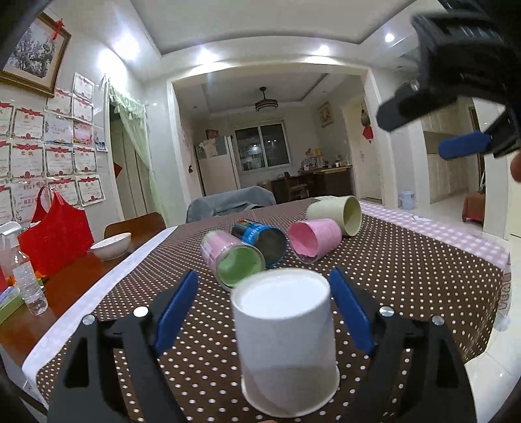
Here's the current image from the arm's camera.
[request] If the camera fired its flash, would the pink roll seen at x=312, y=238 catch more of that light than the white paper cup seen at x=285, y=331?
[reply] No
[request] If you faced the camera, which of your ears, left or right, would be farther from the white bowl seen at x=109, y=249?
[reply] Left
